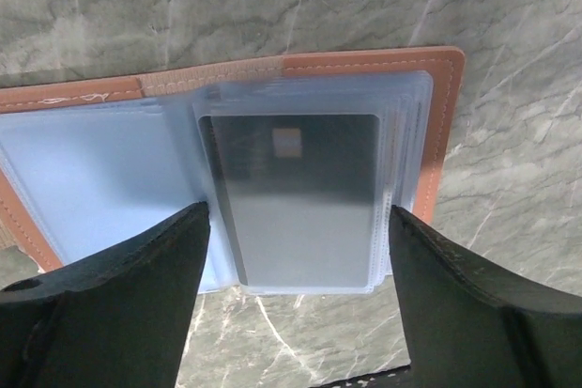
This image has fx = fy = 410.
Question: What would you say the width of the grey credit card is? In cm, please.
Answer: 5.4

